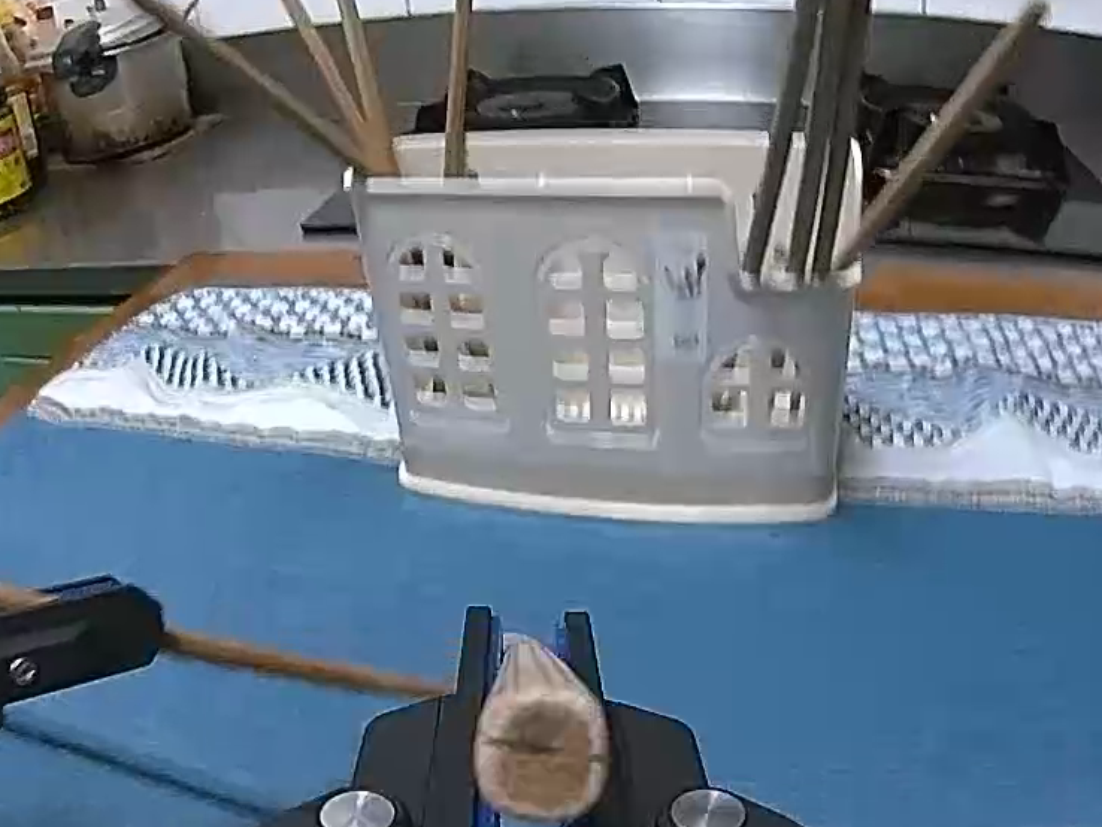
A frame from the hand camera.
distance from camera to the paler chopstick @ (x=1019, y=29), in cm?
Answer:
about 22.9cm
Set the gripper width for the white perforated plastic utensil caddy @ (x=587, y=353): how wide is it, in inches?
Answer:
about 7.3in
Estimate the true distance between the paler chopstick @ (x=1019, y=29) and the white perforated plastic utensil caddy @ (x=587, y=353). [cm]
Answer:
about 19.3cm
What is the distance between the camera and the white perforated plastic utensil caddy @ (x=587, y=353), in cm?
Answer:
about 34.4cm
